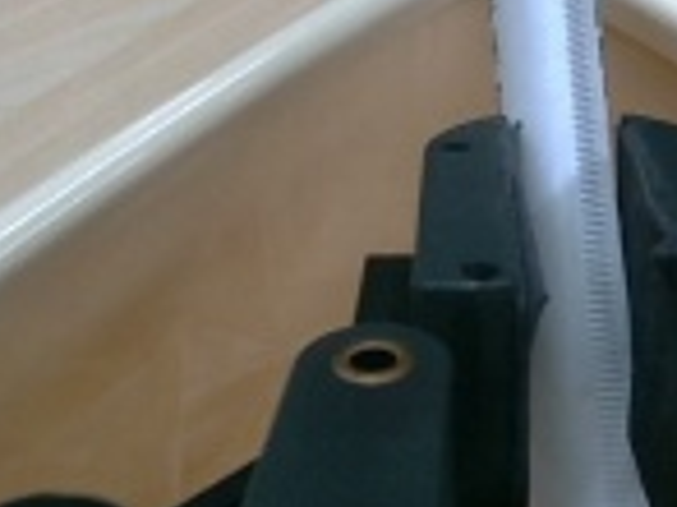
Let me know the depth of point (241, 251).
Along the camera's viewing axis, point (241, 251) is 0.177 m out.
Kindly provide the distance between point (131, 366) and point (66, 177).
The distance of point (131, 366) from point (66, 177) is about 0.039 m.
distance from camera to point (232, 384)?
The photo places point (232, 384) at a depth of 0.201 m.
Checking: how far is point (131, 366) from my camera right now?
Seen from the camera, point (131, 366) lies at a depth of 0.170 m.
